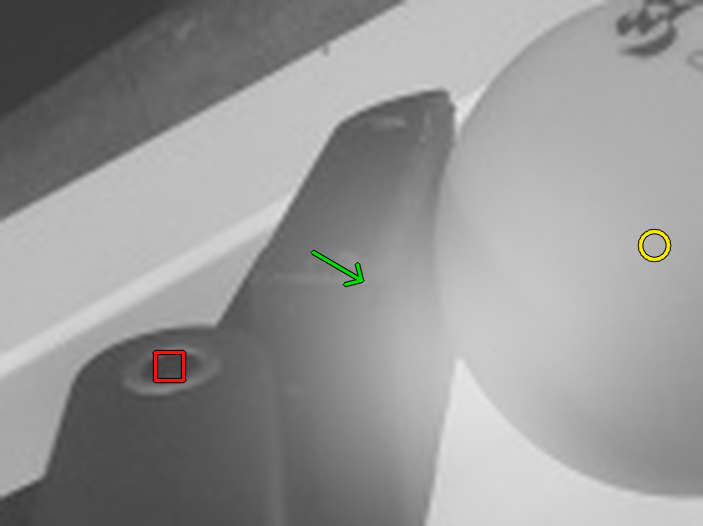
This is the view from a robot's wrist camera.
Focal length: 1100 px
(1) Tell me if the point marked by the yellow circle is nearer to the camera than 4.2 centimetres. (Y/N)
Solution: N
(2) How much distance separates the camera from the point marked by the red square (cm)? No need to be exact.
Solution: Close to 8 centimetres.
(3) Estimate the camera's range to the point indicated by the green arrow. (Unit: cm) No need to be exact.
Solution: Roughly 8 centimetres.
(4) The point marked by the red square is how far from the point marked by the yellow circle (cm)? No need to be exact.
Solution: The distance is about 3 centimetres.
